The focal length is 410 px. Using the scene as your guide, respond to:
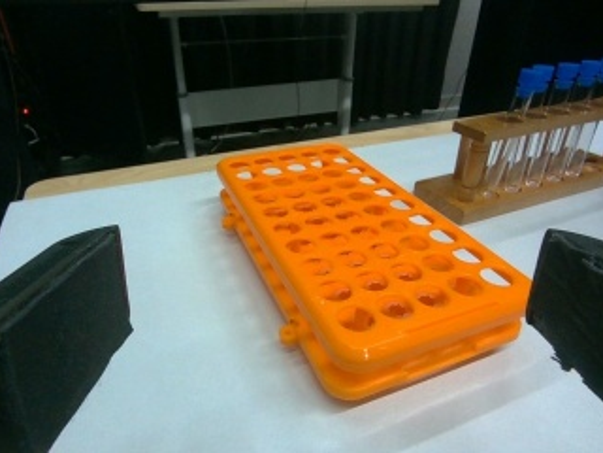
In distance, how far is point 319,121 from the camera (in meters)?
2.469

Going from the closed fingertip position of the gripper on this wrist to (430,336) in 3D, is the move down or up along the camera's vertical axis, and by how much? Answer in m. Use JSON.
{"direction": "down", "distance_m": 0.045}

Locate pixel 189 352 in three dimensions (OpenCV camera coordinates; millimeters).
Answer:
(-67, 75, 242)

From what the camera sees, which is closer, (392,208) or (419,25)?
(392,208)

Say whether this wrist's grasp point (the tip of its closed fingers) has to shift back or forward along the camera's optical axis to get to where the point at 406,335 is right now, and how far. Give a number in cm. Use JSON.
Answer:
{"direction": "forward", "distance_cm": 7.8}

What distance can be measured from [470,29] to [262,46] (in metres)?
1.480

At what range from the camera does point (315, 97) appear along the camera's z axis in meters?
1.927

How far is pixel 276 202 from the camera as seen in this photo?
299mm

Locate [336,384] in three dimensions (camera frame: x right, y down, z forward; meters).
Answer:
(0.017, 0.077, 0.201)

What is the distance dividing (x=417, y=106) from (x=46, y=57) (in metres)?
2.150

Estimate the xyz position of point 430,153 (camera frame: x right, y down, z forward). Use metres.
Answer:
(0.161, -0.091, 0.517)

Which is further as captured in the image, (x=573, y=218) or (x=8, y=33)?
(x=8, y=33)

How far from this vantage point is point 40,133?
1716mm

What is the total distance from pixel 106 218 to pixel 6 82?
44.23 inches

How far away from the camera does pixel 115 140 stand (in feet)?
5.604

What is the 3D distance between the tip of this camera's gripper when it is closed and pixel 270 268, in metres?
0.161

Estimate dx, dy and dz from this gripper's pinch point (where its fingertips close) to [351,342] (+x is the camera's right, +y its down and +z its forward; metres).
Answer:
(0.017, 0.045, 0.073)

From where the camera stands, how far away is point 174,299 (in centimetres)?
28.0

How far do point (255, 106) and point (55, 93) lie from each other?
2.890 ft

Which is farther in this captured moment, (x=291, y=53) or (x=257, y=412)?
(x=291, y=53)

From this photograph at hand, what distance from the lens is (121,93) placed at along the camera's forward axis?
156.3 centimetres

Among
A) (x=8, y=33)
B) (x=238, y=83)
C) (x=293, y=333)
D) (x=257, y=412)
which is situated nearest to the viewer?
(x=257, y=412)

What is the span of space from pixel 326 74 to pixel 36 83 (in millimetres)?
1447

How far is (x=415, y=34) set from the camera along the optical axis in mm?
2492

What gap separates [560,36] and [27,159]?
1.686 meters

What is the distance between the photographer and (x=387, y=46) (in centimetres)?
244.0

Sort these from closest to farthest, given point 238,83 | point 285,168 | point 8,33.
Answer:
1. point 285,168
2. point 8,33
3. point 238,83
